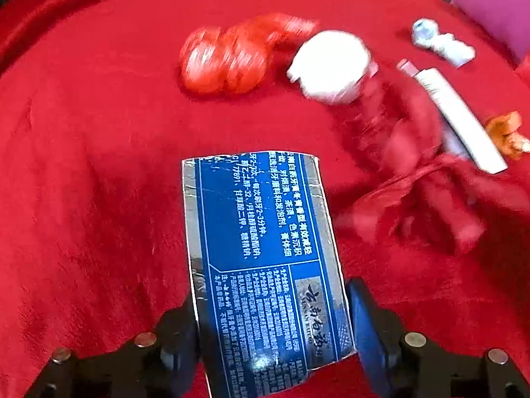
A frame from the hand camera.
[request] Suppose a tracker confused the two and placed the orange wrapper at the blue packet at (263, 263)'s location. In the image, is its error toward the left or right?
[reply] Left.
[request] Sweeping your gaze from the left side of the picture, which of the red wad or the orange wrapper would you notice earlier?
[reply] The red wad.
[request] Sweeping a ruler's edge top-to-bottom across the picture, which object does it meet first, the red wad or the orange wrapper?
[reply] The red wad.
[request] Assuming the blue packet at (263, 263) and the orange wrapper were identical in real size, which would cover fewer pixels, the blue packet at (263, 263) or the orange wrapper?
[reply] The orange wrapper.
